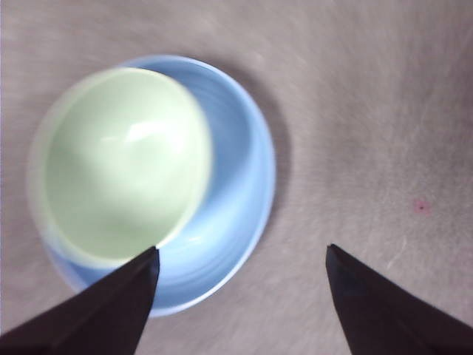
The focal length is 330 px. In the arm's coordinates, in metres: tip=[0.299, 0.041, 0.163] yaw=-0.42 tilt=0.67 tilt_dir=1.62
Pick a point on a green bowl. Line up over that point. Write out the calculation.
Green bowl: pixel (122, 163)
Spot straight below the gripper: (303, 253)
Error right in the image ~ -0.156 m
Error up in the image ~ 0.076 m
Image right, in the arm's axes = (cos(yaw), sin(yaw)) = (cos(-0.42), sin(-0.42)) = (0.913, -0.408)
Image up, in the arm's axes = (-sin(yaw), cos(yaw)) = (0.408, 0.913)
Move = error right * image right + error up * image up = -0.156 * (0.913, -0.408) + 0.076 * (0.408, 0.913) = (-0.111, 0.133) m
Goal = tip + move = (0.299, 0.041) + (-0.111, 0.133) = (0.188, 0.174) m
Length of the move = sqrt((-0.111)**2 + 0.133**2) = 0.173 m
Lined up before moving (within 0.02 m)? 0.173 >= 0.02, so no
